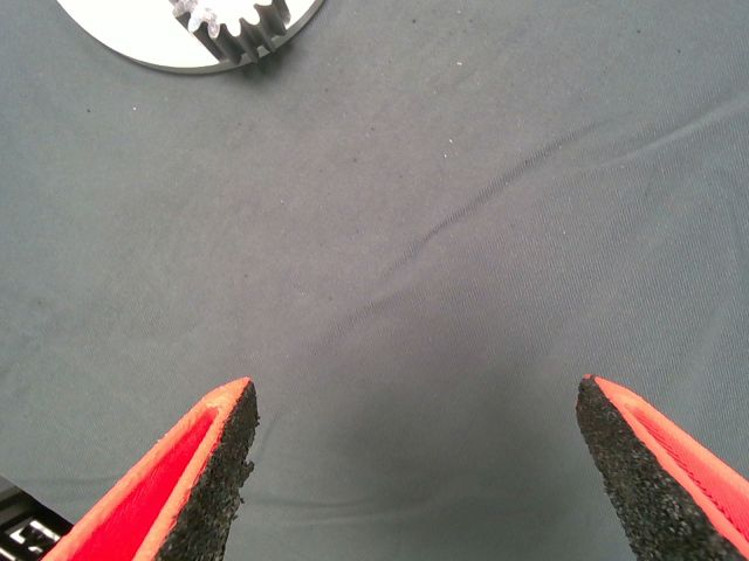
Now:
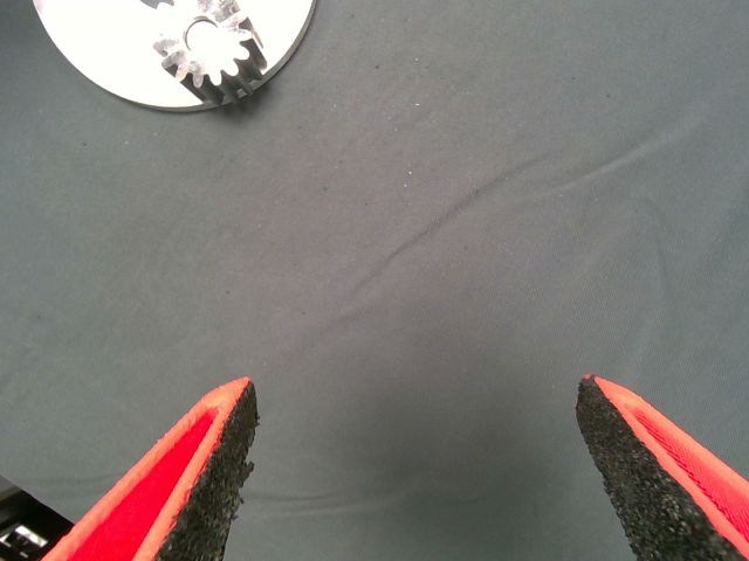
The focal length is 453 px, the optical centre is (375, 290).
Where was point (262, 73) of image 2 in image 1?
[286, 27]
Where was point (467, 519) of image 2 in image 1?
[511, 531]
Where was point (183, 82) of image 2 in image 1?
[196, 33]
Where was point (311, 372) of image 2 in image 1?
[339, 365]
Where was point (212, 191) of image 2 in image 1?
[229, 162]
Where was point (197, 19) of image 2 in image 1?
out of view
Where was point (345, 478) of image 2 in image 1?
[376, 483]
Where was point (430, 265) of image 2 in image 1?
[472, 246]
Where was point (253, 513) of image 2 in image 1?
[273, 521]
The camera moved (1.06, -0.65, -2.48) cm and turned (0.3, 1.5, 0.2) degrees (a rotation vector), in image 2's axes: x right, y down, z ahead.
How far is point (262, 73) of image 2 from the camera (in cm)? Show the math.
In image 1: (286, 27)
Lens distortion: small
With the camera's turn undone = (286, 27) rotated by (-0.3, -1.5, -0.2) degrees = (273, 29)
Shift in y = 29 - 73 = -44 px
Pixels from centre = 29 - 290 = -261 px
Depth = (focal length * move down - pixels from centre * move ahead) / shift = (453 * (-0.65) - (-261) * (-2.48)) / (-44) = (-294.45 - 647.28) / (-44) = -941.73 / (-44) = 21.4 cm
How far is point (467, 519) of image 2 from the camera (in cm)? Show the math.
In image 1: (511, 531)
Lens distortion: small
With the camera's turn undone = (511, 531) rotated by (-0.3, -1.5, -0.2) degrees = (499, 532)
Shift in x = 499 - 467 = 32 px
Pixels from centre = 499 - 375 = 124 px
Depth = (focal length * move right - pixels from centre * move ahead) / shift = (453 * 1.06 - 124 * (-2.48)) / 32 = (480.18 - (-307.52)) / 32 = 787.7 / 32 = 24.6 cm
